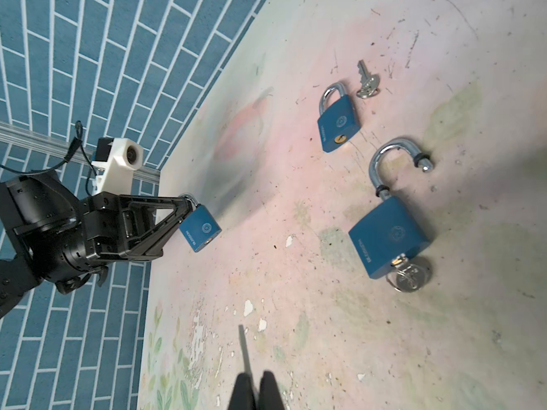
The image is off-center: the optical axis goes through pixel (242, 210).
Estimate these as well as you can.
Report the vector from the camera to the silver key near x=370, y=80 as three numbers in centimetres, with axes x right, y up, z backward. [10.6, 12.3, -24.9]
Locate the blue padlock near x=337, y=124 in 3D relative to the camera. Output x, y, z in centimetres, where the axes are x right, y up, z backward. [7.8, 8.8, -25.6]
